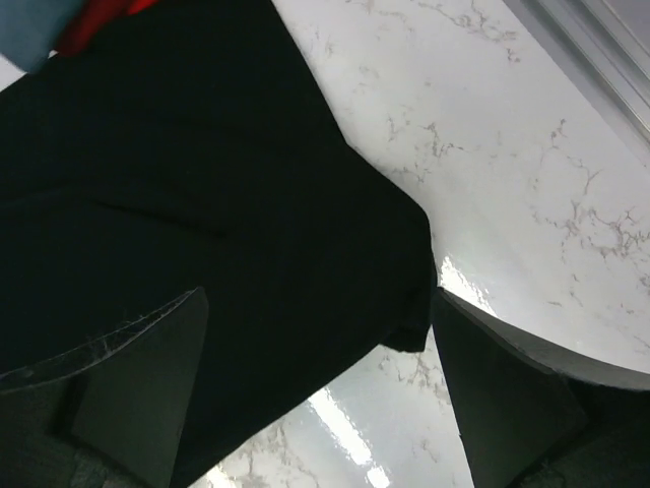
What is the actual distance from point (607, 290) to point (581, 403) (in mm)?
246

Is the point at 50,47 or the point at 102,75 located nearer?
the point at 50,47

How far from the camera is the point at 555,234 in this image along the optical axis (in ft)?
0.872

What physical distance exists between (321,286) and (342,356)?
0.053 meters

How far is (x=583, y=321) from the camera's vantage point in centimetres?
26.4

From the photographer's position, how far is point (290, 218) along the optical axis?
295mm

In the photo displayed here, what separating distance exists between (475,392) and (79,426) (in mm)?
93

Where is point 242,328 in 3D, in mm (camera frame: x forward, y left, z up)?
(305, 62, -64)

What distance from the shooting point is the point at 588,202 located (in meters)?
0.261

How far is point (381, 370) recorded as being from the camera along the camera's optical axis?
291mm

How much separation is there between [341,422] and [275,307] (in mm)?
100

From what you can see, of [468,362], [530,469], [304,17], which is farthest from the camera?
[304,17]

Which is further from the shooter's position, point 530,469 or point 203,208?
point 203,208

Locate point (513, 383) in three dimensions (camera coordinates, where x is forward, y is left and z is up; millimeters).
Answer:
(86, -42, -30)

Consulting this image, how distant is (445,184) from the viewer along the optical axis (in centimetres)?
27.8

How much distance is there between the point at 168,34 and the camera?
0.308 metres

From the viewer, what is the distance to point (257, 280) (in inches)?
11.87

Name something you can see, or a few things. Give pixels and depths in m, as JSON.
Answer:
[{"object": "black t-shirt", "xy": [203, 203], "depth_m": 0.307}]
